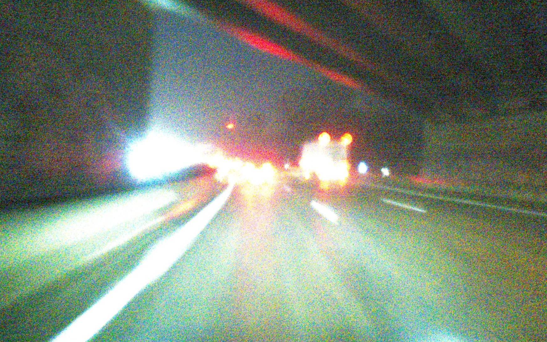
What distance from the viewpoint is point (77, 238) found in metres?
7.92

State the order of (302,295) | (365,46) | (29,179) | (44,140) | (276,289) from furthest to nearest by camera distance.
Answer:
1. (365,46)
2. (44,140)
3. (29,179)
4. (276,289)
5. (302,295)

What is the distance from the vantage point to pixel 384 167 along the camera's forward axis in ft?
164

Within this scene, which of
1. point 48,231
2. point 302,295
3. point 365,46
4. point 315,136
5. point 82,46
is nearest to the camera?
point 302,295

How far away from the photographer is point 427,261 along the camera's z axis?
26.6 ft

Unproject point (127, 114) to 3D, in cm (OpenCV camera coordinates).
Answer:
(-370, -136, 1293)

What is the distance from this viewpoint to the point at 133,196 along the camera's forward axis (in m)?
11.6

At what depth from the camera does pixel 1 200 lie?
23.0ft

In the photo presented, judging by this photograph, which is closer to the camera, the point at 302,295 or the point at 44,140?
the point at 302,295

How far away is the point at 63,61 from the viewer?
8.75 meters

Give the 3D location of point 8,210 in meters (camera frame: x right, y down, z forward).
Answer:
(-3.72, 0.52, 7.18)

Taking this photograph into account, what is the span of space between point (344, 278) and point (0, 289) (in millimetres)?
4097

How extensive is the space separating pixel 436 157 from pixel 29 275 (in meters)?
36.9

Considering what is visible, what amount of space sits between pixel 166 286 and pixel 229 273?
1037 mm

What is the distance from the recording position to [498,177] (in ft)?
94.6

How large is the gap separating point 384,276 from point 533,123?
73.9ft

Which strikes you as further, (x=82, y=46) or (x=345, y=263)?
(x=82, y=46)

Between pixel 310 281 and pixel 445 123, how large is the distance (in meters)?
34.1

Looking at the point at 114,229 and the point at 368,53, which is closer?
the point at 114,229

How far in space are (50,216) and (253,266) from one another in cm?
301

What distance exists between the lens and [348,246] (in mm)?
9852

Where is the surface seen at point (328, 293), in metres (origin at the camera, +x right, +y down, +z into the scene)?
(0.67, 1.43, 6.18)

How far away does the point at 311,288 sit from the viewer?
6.24 metres
